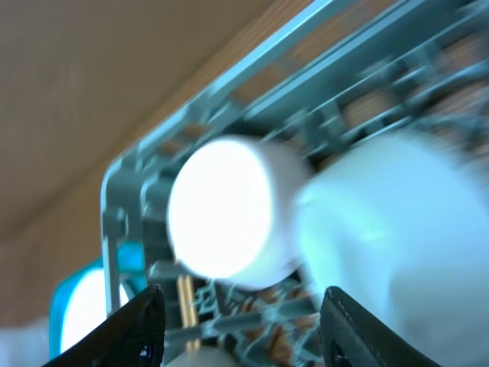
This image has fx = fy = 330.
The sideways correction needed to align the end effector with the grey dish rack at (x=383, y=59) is 4.0 inches right.
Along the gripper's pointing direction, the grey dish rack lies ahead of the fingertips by 7.1 inches.
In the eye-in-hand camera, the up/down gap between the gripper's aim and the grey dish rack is 2.1 inches up.
